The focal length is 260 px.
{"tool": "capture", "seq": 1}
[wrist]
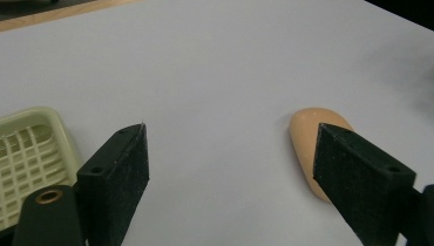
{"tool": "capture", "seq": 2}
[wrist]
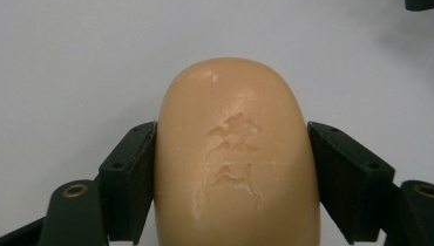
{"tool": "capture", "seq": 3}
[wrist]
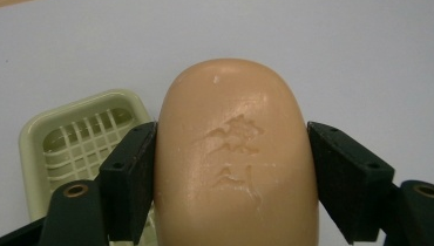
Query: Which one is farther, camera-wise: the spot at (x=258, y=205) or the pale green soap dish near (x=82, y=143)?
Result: the pale green soap dish near (x=82, y=143)
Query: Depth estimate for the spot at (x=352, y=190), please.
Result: about 7.3 centimetres
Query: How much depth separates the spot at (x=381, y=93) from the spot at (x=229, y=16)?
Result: about 4.5 centimetres
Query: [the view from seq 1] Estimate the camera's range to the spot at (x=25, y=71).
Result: about 27.0 centimetres
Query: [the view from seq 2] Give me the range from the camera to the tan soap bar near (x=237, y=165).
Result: about 7.8 centimetres
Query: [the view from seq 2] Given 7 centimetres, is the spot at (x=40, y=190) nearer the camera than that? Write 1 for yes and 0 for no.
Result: 0
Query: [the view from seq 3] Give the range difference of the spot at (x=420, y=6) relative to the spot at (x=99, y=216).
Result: about 28.3 centimetres
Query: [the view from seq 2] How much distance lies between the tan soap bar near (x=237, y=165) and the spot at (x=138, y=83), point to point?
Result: about 14.1 centimetres
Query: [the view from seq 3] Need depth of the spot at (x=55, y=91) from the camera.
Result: about 22.4 centimetres
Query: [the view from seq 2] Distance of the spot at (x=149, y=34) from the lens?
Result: about 21.9 centimetres
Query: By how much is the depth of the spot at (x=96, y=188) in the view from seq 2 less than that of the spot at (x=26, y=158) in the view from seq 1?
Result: 12.0 centimetres
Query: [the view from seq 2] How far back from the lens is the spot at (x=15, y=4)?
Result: about 22.8 centimetres
